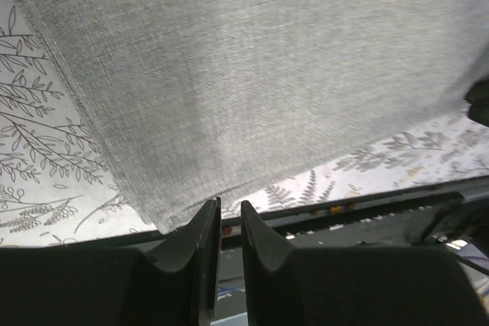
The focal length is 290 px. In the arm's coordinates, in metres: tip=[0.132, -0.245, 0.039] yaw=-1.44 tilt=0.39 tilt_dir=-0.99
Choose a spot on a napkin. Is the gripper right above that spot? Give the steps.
Napkin: at (249, 102)
Going straight down, the gripper lands at: (211, 166)
Error right in the image: about 0.022 m
Error up in the image: about 0.037 m
Image right, in the arm's axes = (cos(yaw), sin(yaw)) = (cos(-1.44), sin(-1.44)) = (0.130, -0.991)
Image up, in the arm's axes = (-sin(yaw), cos(yaw)) = (0.991, 0.130)
Move = error right * image right + error up * image up = 0.022 * (0.130, -0.991) + 0.037 * (0.991, 0.130) = (0.040, -0.017) m
Target = tip + move = (0.132, -0.245) + (0.040, -0.017) = (0.172, -0.262) m
Distance to move = sqrt(0.040^2 + (-0.017)^2) = 0.043 m
Lined up (within 0.02 m)? 0.043 >= 0.02, so no
